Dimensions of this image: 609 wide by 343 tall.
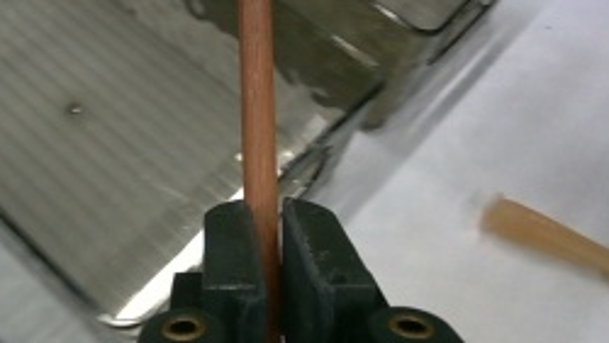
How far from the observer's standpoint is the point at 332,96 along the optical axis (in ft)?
0.987

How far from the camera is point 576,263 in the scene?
0.975ft

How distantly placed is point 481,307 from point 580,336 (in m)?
0.050

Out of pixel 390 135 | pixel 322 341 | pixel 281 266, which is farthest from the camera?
pixel 390 135

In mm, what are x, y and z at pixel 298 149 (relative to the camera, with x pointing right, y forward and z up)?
(-5, 296, 12)

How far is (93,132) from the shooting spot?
0.274 m

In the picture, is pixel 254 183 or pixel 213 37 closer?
pixel 254 183

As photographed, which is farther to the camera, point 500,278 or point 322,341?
point 500,278

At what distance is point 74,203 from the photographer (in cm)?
24.9

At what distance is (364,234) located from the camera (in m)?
0.280

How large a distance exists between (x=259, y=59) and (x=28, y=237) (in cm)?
18.9

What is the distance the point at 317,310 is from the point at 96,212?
20.3 centimetres

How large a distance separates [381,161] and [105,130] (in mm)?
153

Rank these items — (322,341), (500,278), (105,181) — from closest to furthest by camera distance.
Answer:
(322,341) → (105,181) → (500,278)

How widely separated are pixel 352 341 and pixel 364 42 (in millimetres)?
217

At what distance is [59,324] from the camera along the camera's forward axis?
0.219m

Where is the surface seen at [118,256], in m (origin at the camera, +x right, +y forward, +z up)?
(-0.089, 0.241, -0.041)

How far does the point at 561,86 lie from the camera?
1.205ft

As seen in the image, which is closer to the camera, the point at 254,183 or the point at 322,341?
the point at 322,341

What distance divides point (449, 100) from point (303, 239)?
27.4cm

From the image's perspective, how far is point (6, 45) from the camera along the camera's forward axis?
293 millimetres

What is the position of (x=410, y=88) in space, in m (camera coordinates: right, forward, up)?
(0.057, 0.310, 0.045)

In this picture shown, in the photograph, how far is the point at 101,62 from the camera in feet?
0.989
